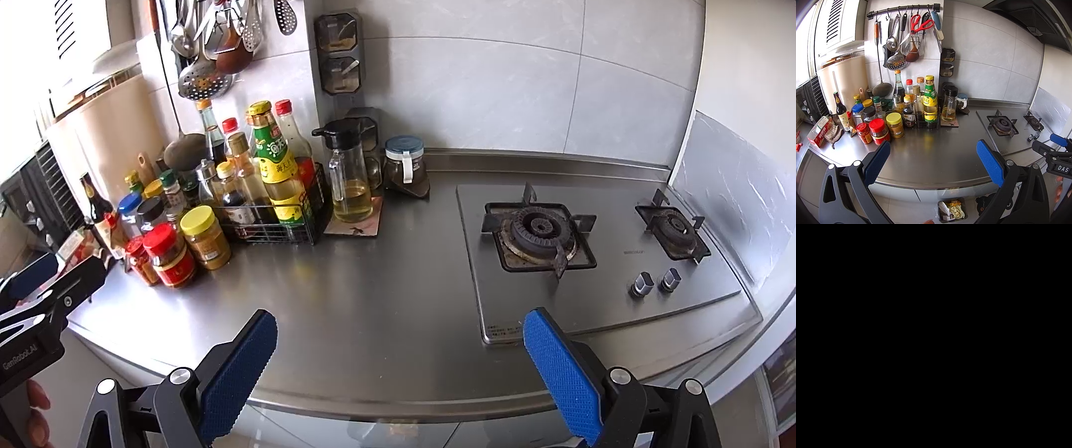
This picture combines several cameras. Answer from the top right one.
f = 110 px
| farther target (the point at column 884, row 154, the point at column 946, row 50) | The point at column 946, row 50 |
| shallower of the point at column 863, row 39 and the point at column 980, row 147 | The point at column 980, row 147 |
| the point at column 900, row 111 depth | 50.9 centimeters |
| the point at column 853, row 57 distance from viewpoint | 39.3 centimeters |
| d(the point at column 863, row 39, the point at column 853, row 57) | 13.6 centimeters |
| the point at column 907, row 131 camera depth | 53.5 centimeters |
